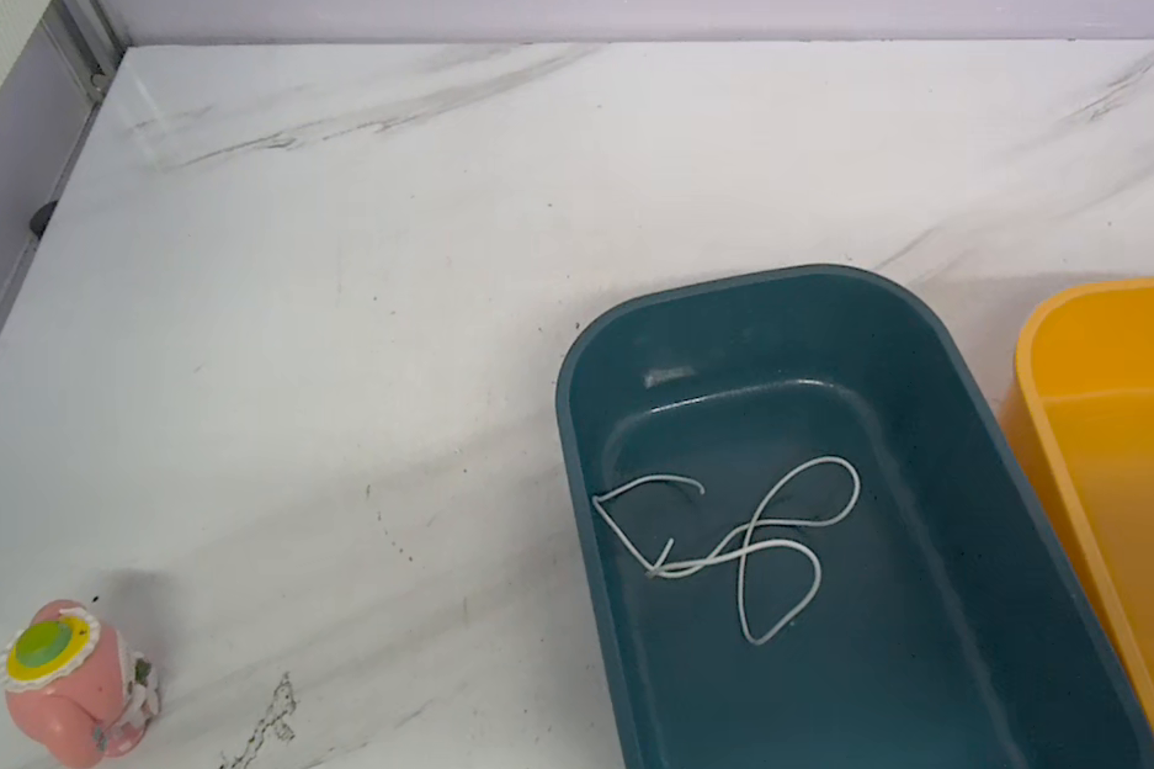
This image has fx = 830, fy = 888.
At full length, the pink toy measures close to 6 centimetres.
The distance from the camera to the pink toy is 29 centimetres.
